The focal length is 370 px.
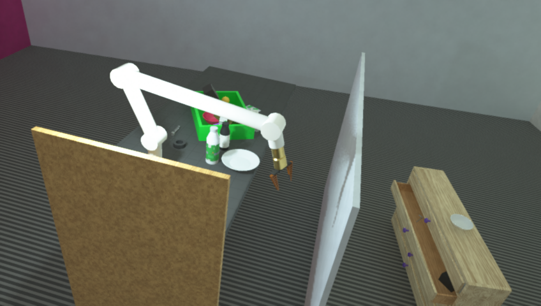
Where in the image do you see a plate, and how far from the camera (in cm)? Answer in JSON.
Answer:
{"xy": [240, 159], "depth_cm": 159.8}

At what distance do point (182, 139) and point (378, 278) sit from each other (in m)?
1.39

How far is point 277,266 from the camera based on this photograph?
211.7 centimetres

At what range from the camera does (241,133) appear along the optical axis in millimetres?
1730

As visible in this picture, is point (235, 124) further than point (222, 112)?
Yes

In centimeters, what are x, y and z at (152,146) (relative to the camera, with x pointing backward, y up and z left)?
(-135.1, 2.5, 43.6)

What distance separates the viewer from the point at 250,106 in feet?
6.73

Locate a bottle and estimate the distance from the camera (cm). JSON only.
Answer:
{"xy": [212, 146], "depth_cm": 149.8}

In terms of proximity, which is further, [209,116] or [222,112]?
[209,116]

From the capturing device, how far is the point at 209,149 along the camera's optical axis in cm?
150.9

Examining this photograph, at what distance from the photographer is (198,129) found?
1677 mm

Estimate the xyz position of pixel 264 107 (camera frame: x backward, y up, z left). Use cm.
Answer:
(-207.1, 25.7, 3.4)

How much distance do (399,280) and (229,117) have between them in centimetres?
155.9

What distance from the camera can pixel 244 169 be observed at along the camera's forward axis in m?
1.54

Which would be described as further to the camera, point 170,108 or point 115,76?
point 170,108

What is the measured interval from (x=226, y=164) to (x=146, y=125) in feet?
1.18

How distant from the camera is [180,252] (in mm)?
1240

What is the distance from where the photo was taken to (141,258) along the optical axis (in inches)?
51.45

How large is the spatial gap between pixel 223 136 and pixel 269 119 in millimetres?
475
